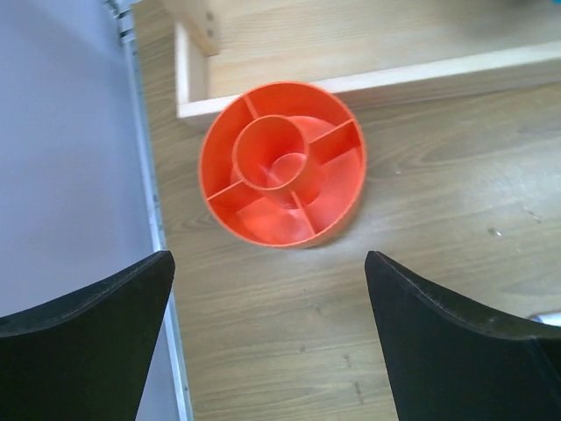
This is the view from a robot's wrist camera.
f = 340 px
Between the spot at (30, 238) and the spot at (364, 396), the one lying at greater depth is the spot at (364, 396).
The direct distance between the spot at (113, 191) and the spot at (330, 117) works out to 0.278 m.
The estimated depth of the spot at (330, 117) from the camera is 0.336 m.
Between the spot at (124, 30) and the spot at (401, 94), the one that comes first in depth is the spot at (401, 94).
The spot at (113, 191) is farther from the camera than the spot at (163, 267) by 0.284 m.
The straight-line distance between the spot at (30, 238) and the spot at (163, 267) is 0.247 m.
Going straight from the spot at (364, 396) to the spot at (401, 94) covers 0.313 m.
